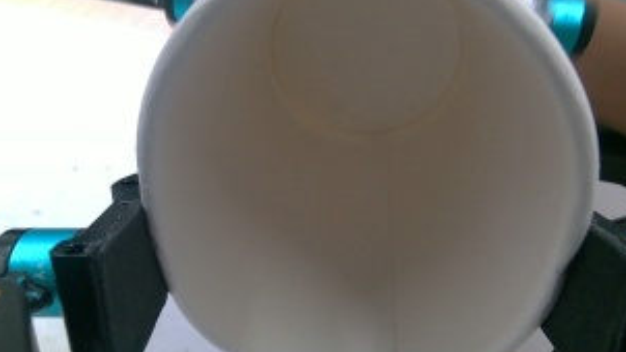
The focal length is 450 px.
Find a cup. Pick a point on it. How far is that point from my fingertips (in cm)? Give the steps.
Where the fingertips would meet: pixel (335, 220), depth ~ 11.4 cm
Cup: pixel (363, 181), depth ~ 13.6 cm
Ahead = object depth - fingertip depth = 13.6 - 11.4 = 2.2 cm
Right of the fingertips ~ 1.1 cm
Down from the fingertips ~ -1.0 cm
Straight-line distance = sqrt(ahead**2 + right**2 + down**2) = sqrt(2.2**2 + 1.1**2 + (-1.0)**2) = 2.7 cm
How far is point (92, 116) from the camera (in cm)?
33.4
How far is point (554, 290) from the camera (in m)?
0.08
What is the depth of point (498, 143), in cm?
9.3
